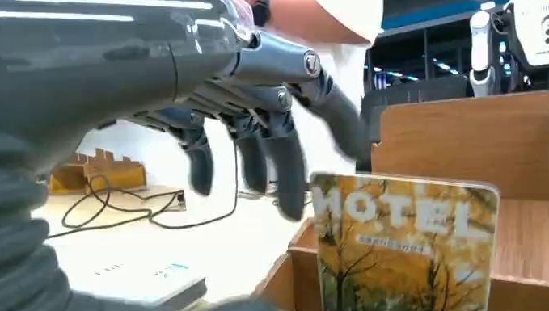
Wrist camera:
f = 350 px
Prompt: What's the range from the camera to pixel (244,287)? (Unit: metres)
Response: Its depth is about 0.278m.

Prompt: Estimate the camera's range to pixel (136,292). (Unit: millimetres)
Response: 221mm, roughly.

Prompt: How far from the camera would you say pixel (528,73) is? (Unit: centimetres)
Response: It's 176.9cm away.

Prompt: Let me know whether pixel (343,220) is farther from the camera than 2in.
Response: yes

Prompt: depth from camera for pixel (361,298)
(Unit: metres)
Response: I'd estimate 0.112m.

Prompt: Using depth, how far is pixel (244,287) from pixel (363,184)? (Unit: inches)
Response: Roughly 8.2in.

